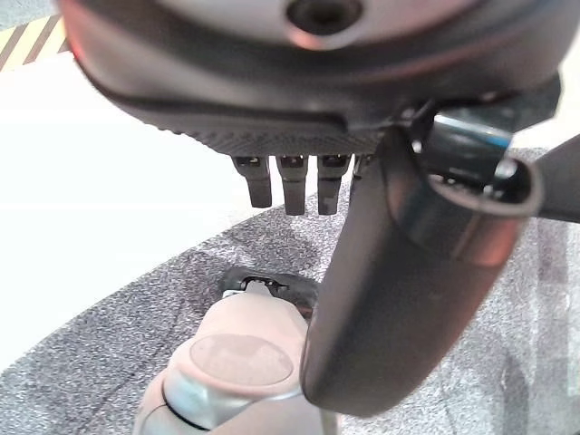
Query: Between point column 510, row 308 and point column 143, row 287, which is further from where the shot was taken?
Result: point column 510, row 308
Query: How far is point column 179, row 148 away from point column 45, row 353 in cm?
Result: 39.3
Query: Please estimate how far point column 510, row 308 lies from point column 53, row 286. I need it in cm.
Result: 84.6
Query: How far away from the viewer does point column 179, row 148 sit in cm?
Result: 49.6
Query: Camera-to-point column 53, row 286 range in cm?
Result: 44.2
